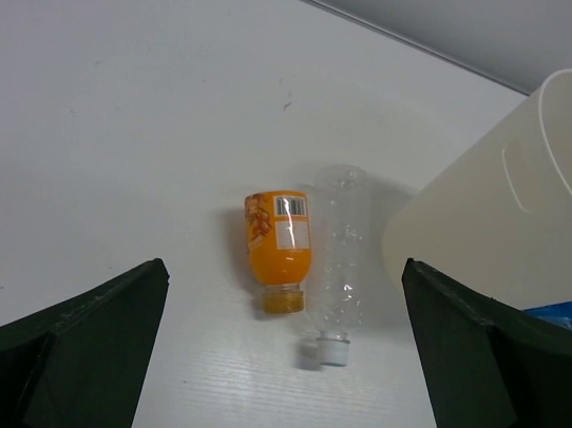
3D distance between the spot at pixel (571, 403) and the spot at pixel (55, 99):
49 centimeters
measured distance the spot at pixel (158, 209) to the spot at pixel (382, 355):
28 centimeters
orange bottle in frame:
yes
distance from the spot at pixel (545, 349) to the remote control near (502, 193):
not in view
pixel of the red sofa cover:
can't see any red sofa cover
